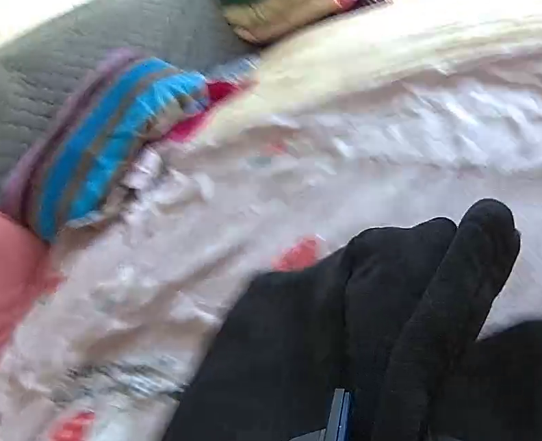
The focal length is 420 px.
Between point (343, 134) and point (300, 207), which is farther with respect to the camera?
point (343, 134)

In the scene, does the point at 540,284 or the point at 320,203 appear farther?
the point at 320,203

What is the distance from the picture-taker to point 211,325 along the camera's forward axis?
354 mm

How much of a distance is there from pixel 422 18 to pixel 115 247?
0.916 meters

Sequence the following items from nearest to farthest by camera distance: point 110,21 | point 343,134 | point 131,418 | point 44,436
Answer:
point 131,418
point 44,436
point 343,134
point 110,21

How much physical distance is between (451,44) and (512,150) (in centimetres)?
45.5

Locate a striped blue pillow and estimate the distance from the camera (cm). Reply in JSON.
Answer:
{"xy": [108, 137], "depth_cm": 87.9}

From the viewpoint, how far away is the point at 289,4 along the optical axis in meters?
1.641

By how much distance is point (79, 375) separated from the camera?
1.373 ft

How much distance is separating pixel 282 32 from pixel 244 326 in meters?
1.713

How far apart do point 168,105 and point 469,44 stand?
67.4 cm

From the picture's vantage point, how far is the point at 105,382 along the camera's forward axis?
1.266 ft

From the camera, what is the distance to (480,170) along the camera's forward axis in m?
0.324

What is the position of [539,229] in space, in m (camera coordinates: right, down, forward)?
(0.179, 0.000, 0.243)

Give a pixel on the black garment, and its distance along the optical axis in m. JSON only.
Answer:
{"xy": [434, 302], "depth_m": 0.105}

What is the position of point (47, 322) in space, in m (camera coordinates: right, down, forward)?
(-0.370, 0.139, 0.597)

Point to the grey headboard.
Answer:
(5, 75)

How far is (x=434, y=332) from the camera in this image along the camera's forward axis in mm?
100

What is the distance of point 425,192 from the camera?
341mm

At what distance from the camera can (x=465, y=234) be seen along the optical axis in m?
0.119
